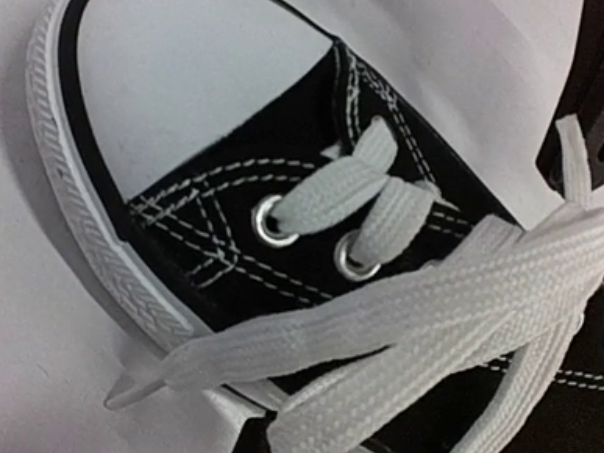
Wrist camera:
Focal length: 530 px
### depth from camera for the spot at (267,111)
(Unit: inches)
4.0 in

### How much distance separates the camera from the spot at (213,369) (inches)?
3.9 in

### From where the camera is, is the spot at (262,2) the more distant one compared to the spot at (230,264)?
yep

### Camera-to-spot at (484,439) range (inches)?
3.9 in

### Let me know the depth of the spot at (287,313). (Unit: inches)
3.7 in

